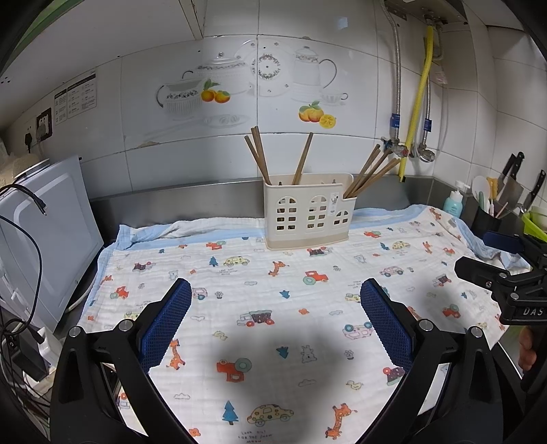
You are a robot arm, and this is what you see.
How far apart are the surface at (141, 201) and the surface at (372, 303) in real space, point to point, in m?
Straight line: 0.522 metres.

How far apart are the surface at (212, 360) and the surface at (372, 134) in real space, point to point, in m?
Straight line: 0.626 metres.

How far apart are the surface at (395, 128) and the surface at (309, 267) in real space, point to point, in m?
Straight line: 0.452 metres.

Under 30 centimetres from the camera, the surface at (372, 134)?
no

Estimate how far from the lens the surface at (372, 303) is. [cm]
8.8 centimetres or so.

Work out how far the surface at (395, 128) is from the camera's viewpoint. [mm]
It's roughly 484 millimetres from the lens.

